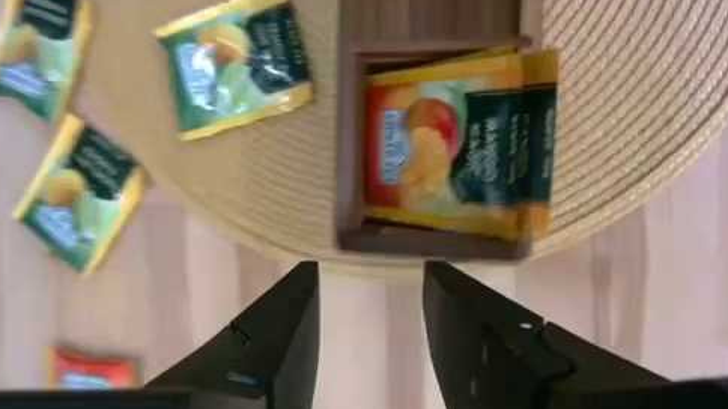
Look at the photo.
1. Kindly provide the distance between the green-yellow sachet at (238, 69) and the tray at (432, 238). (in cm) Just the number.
14.1
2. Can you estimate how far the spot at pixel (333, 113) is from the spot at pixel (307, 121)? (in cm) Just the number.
1.4
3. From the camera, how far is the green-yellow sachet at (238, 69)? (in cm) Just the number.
25.4
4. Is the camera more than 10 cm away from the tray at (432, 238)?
yes
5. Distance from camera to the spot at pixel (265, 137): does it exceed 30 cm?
no
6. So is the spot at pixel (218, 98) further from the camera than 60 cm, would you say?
no
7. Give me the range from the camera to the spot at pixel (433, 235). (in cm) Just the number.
19.0
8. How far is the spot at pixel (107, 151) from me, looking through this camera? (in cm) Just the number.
27.5
